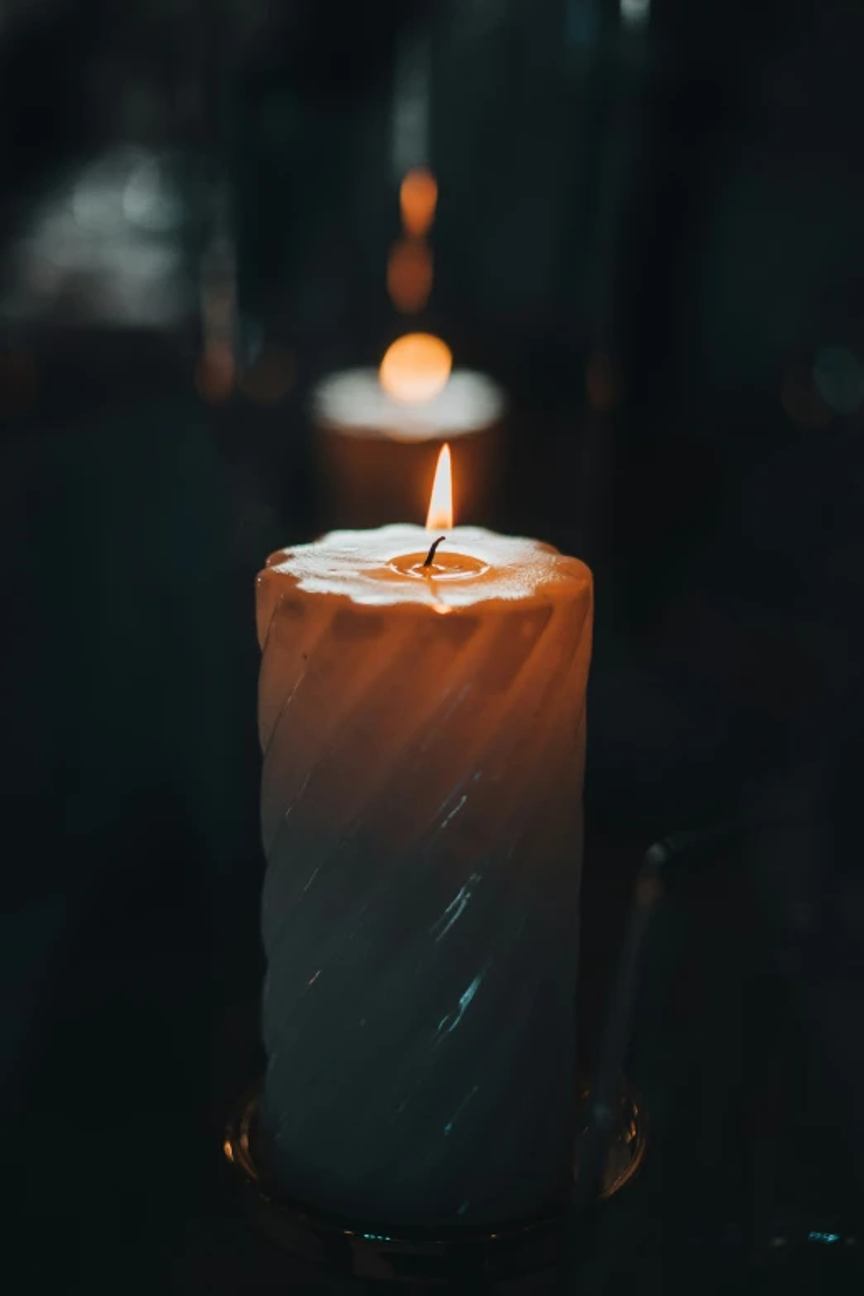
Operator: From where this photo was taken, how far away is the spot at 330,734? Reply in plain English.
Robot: The distance from the camera to the spot at 330,734 is 42.2 centimetres.
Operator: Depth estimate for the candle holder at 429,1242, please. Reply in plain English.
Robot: The range from the camera to the candle holder at 429,1242 is 42.1 centimetres.
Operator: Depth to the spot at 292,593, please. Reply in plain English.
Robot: Looking through the camera, the spot at 292,593 is about 42.2 centimetres away.
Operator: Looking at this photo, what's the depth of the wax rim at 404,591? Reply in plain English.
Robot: The range from the camera to the wax rim at 404,591 is 42.3 centimetres.
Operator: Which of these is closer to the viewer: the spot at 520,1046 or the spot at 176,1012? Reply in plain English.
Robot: Of the spot at 520,1046 and the spot at 176,1012, the shallower in depth is the spot at 520,1046.
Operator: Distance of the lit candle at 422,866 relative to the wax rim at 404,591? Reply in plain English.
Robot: From the wax rim at 404,591 to the lit candle at 422,866 it is 5.8 centimetres.
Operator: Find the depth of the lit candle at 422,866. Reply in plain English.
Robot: Relative to the camera, the lit candle at 422,866 sits at a depth of 42.0 centimetres.
